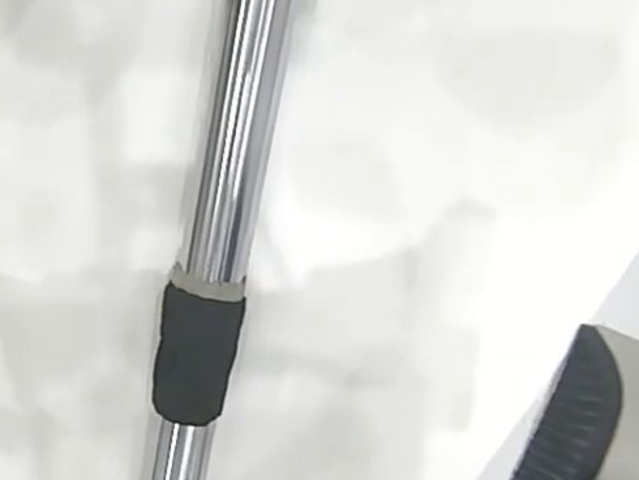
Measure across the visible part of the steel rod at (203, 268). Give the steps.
Real size ~ 1.8 cm
Endpoints: (175, 263), (246, 276)
Size in the image = sqrt((246 - 175)**2 + (276 - 263)**2) = 72 px
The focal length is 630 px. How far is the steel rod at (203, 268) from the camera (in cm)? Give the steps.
Depth = focal length * real size / size in the image = 630 * 1.8 / 72 = 15.8 cm
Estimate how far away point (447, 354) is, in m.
0.168
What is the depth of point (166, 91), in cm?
14.4
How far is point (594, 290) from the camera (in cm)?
16.3
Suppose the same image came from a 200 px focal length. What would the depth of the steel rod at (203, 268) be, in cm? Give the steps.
Depth = focal length * real size / size in the image = 200 * 1.8 / 72 = 5.0 cm
